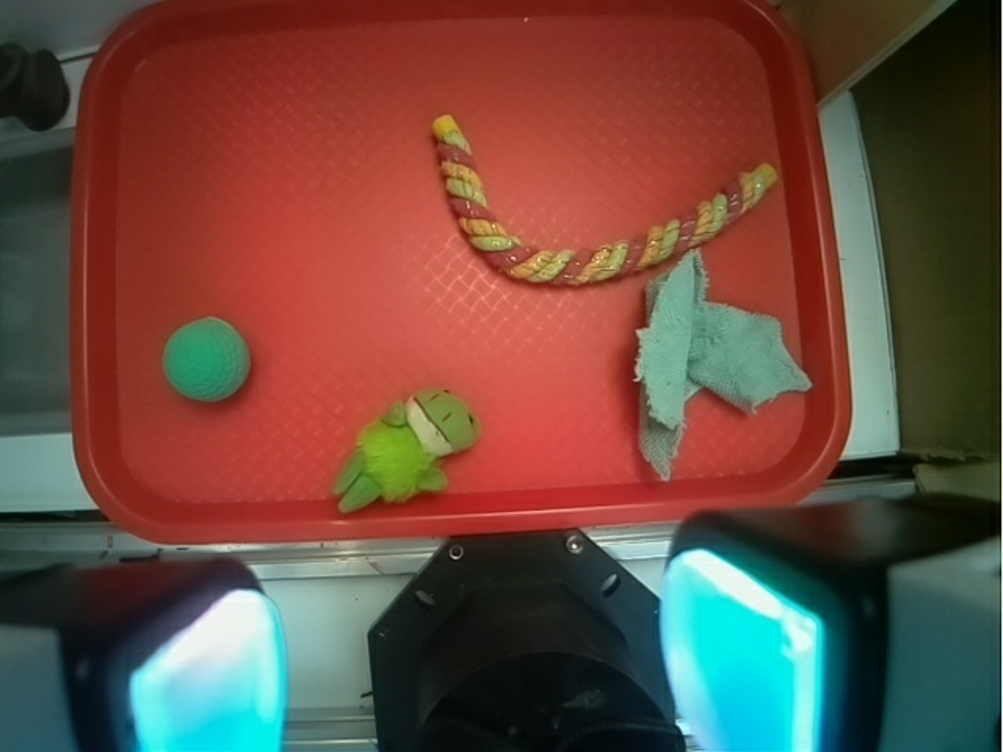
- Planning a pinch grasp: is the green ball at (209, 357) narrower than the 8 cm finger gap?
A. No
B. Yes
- B. Yes
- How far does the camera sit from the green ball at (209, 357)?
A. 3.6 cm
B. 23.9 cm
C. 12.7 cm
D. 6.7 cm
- B. 23.9 cm
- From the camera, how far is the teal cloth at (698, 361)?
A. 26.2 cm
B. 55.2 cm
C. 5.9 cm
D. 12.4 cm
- A. 26.2 cm
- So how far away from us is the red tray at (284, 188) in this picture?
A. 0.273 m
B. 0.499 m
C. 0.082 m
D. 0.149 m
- A. 0.273 m
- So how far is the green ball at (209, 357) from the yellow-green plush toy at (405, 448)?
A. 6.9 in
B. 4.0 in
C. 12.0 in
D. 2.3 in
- B. 4.0 in
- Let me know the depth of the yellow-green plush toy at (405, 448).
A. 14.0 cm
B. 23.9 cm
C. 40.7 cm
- B. 23.9 cm
